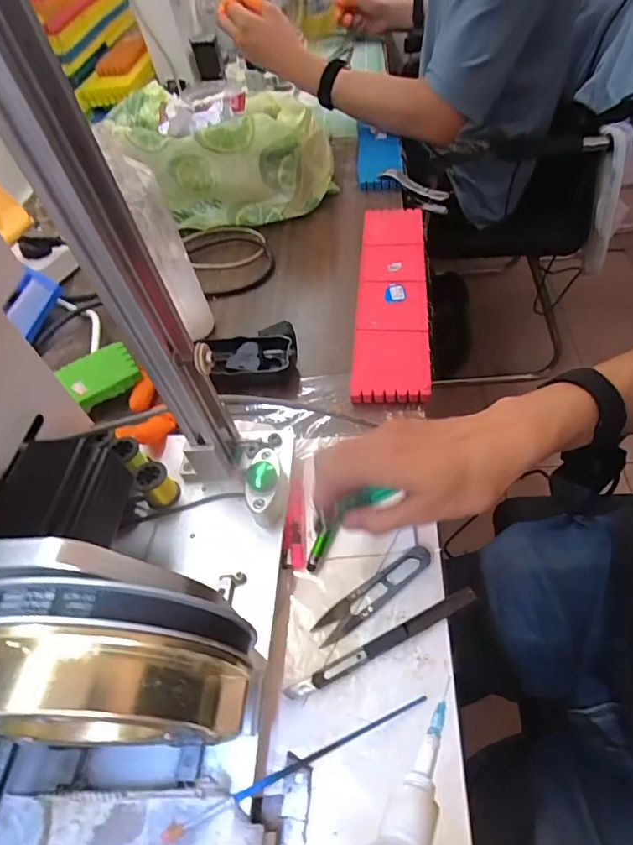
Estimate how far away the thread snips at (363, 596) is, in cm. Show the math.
Edges: (320, 645), (431, 558)
True size across the line of sight ≈ 10.7 cm
Apparent size = √((431 - 320)² + (645 - 558)²) = 141 px
Focal length ≈ 490 px
Depth = focal length · true size / apparent size = 490 · 10.7 / 141 = 37.2 cm
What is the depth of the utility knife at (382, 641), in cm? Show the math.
Edges: (287, 697), (474, 593)
True size across the line of sight ≈ 15.3 cm
Apparent size = √((474 - 287)² + (697 - 593)²) = 214 px
Depth = focal length · true size / apparent size = 490 · 15.3 / 214 = 35.0 cm
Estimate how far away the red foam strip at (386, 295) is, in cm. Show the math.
Edges: (390, 210), (390, 404)
True size across the line of sight ≈ 23.6 cm
Apparent size = 404 - 210 = 194 px
Depth = focal length · true size / apparent size = 490 · 23.6 / 194 = 59.6 cm
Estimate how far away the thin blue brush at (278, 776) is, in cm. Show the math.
Edges: (162, 841), (424, 695)
True size across the line of sight ≈ 18.2 cm
Apparent size = √((424 - 162)² + (841 - 695)²) = 300 px
Depth = focal length · true size / apparent size = 490 · 18.2 / 300 = 29.7 cm
